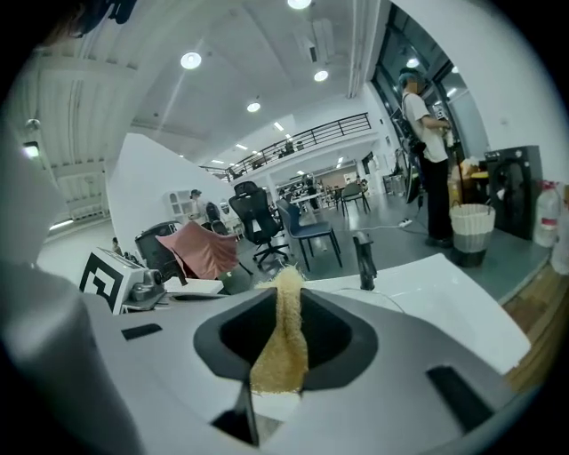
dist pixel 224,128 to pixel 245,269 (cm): 556
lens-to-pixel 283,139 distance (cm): 518
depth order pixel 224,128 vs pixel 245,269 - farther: pixel 224,128
